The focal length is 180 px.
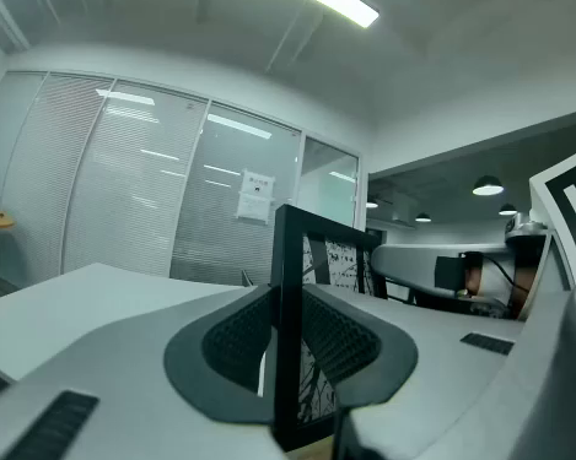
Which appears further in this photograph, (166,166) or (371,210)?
(371,210)

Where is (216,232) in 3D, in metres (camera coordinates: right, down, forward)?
(-0.706, 0.036, 1.784)

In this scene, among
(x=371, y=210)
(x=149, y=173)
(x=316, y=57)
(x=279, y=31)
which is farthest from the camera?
(x=371, y=210)

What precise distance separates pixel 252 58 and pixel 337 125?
1.522 meters

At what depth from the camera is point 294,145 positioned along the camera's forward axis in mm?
2096

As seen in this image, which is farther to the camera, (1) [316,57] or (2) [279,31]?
(1) [316,57]

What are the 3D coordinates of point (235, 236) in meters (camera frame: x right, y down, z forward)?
(-0.537, 0.070, 1.863)

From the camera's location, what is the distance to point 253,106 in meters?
1.861

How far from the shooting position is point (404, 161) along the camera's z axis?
214.9 cm

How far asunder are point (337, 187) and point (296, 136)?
34.98 inches

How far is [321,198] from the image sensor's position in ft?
7.769

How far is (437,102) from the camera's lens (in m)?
1.691

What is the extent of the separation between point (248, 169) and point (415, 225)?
6030mm

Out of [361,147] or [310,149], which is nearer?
[310,149]

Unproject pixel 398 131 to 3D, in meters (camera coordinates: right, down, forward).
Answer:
(1.639, -1.382, 2.237)

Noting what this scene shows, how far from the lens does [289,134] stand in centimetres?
206.4

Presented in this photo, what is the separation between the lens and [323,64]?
7.085ft

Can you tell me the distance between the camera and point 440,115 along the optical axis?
1.692 m

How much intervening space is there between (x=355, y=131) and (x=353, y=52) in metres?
1.246

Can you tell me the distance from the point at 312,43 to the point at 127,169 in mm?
2904

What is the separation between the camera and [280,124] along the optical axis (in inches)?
78.67

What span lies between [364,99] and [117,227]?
3865 millimetres

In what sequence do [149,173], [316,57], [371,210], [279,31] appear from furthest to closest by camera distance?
[371,210] > [316,57] > [279,31] > [149,173]
